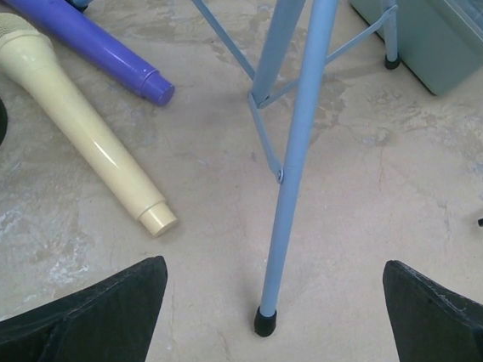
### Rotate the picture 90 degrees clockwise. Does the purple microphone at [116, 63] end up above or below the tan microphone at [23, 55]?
below

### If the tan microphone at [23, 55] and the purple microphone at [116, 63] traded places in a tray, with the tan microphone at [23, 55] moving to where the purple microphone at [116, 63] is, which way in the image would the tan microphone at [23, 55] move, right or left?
right

